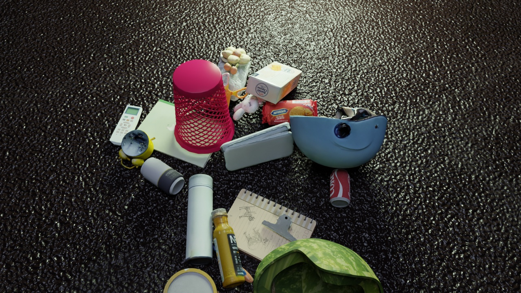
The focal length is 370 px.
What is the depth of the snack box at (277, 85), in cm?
117.8
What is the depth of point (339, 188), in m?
0.992
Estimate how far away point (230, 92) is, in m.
1.158
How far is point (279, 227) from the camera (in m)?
0.929
